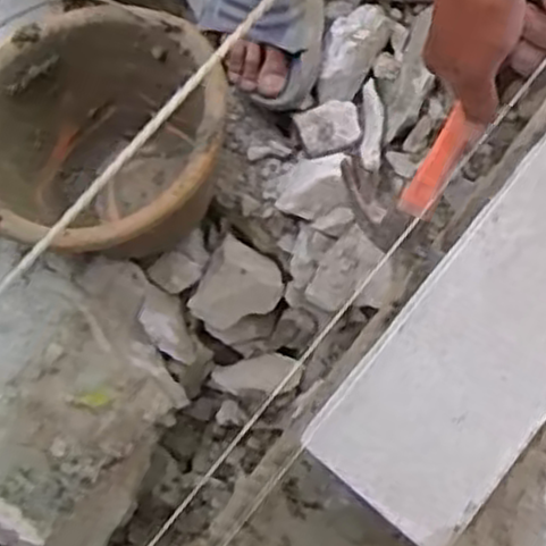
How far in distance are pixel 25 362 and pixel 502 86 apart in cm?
50.1

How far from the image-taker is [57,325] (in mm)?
828

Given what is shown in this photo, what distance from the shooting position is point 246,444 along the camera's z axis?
0.903m

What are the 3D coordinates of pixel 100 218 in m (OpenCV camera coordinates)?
(-0.187, -0.060, 0.960)

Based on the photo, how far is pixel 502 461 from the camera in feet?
1.536

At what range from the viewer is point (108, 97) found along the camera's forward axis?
930mm

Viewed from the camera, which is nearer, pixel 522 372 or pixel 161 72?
pixel 522 372

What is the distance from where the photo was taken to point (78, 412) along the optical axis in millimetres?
799

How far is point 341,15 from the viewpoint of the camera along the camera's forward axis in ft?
3.023

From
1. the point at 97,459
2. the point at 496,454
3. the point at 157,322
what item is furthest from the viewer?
the point at 157,322

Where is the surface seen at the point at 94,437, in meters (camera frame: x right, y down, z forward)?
(-0.156, 0.144, 0.790)

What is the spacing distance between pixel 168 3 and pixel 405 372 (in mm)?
694

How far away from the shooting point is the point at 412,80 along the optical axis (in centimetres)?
85.4

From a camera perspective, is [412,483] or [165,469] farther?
[165,469]

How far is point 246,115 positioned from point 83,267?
0.236 m

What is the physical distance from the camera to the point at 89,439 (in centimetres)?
78.8

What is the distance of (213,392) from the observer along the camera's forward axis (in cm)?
94.1

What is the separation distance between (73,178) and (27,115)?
0.084 meters

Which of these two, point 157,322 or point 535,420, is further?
point 157,322

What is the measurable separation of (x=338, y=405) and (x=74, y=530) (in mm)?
398

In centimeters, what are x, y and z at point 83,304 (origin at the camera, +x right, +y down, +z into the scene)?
(-17.9, 2.9, 84.2)

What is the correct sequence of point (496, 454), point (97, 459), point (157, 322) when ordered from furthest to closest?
point (157, 322), point (97, 459), point (496, 454)

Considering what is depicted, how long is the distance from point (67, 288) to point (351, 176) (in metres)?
0.338
